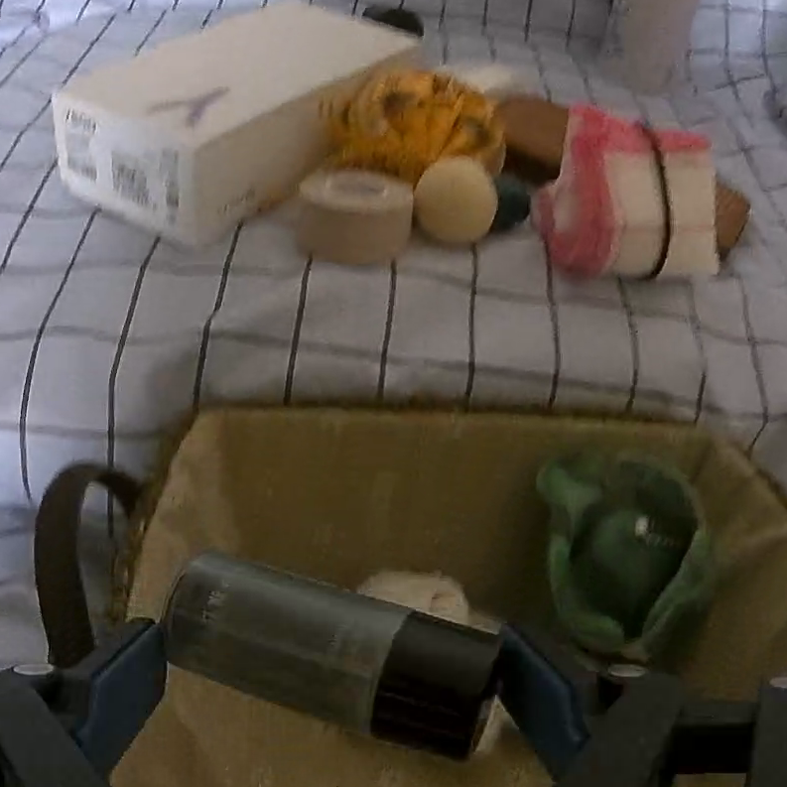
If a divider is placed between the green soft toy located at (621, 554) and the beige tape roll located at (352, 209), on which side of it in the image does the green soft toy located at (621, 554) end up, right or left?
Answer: Right.
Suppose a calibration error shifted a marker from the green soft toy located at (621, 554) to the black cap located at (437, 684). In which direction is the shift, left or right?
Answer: Left.
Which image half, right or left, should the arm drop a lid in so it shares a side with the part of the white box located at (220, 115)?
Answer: Left.
